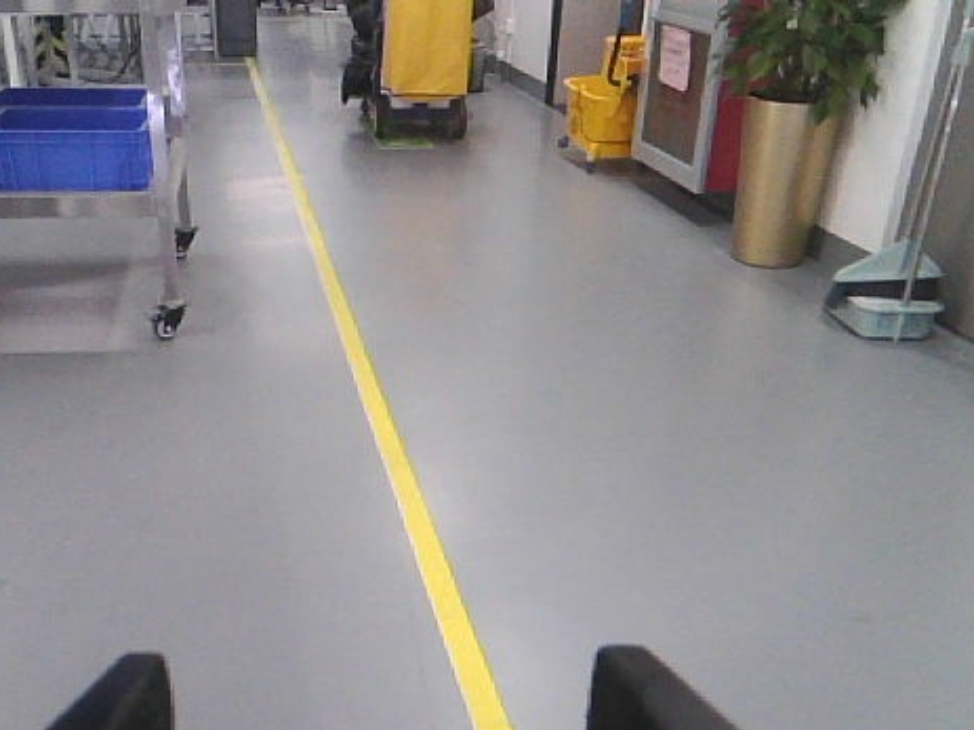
- the gold cylindrical planter at (785, 148) size along longest axis: 0.5 m
- width of the gold cylindrical planter at (785, 148) in scene: 0.3 m
- the gold cylindrical planter at (785, 148)–the wheeled steel rack at (165, 200) distance: 2.0 m
- the gold cylindrical planter at (785, 148) range from camera: 3.4 m
